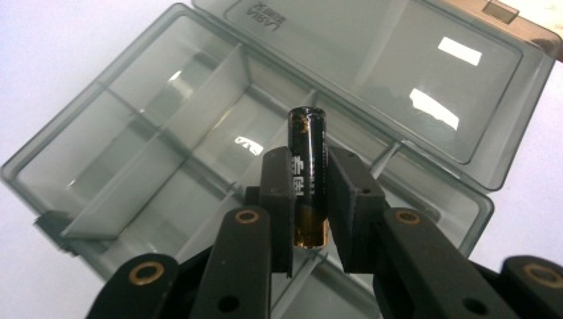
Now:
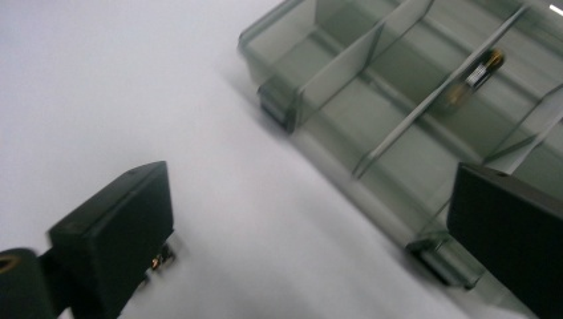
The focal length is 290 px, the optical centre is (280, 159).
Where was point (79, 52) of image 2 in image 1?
out of view
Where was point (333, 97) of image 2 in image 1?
[154, 197]
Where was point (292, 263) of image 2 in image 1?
out of view
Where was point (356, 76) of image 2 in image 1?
[179, 167]
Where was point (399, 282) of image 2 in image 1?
out of view
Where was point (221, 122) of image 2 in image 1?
[31, 246]
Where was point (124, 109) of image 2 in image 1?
out of view
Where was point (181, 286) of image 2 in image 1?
out of view
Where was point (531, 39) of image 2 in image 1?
[339, 114]
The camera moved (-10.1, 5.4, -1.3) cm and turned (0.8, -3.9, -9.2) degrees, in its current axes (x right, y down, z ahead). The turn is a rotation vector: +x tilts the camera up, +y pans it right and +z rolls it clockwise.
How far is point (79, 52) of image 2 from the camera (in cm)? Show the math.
Match in image 1: out of view, so can't triangulate
Depth ≈ 21.5 cm
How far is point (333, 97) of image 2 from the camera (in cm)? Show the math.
Match in image 1: (154, 197)
Lens distortion: small
Corrected for the turn = (154, 197) rotated by (-0.8, 3.9, 9.2) degrees = (172, 181)
Parallax in x = 172 - 333 = -161 px
Pixels from centre = 172 - 280 = -108 px
Depth = (focal length × move right - pixels from centre × move ahead) / parallax = (290 × (-10.1) - (-108) × (-1.3)) / (-161) = (-2929 - 140.4) / (-161) = -3069.4 / (-161) = 19.1 cm
